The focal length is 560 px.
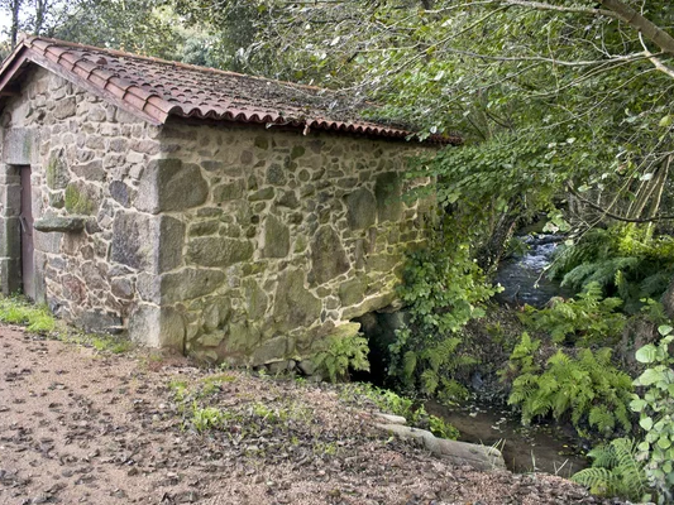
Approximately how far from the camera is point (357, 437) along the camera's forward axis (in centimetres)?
432

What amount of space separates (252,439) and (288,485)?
0.66 meters

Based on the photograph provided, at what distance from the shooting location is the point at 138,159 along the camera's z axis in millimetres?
4982

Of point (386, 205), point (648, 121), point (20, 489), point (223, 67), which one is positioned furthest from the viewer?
point (223, 67)

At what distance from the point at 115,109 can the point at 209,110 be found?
44.8 inches

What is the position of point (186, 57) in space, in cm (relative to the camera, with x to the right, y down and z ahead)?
(-352, -457, 1296)

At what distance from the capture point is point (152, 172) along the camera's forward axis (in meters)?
4.84

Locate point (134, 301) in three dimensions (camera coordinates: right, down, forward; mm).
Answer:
(-1909, 459, 5219)

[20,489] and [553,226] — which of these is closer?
[20,489]

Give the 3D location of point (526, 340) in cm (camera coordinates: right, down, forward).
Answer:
(245, 114, 721)

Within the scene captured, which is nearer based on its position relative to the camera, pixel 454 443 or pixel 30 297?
pixel 454 443

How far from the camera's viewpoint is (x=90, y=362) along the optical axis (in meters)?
4.91

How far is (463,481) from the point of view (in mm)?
3651

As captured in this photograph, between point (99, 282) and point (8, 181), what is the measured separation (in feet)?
7.54

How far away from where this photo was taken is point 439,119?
6.48 meters

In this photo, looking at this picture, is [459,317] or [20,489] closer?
[20,489]

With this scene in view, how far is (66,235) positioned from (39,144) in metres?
1.13

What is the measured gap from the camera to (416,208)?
797cm

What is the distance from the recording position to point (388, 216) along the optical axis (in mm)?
7400

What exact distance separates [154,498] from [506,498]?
2082 millimetres

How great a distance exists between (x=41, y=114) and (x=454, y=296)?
557 cm

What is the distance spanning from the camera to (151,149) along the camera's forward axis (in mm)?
4863

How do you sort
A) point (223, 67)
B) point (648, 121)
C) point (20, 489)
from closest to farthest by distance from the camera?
1. point (20, 489)
2. point (648, 121)
3. point (223, 67)
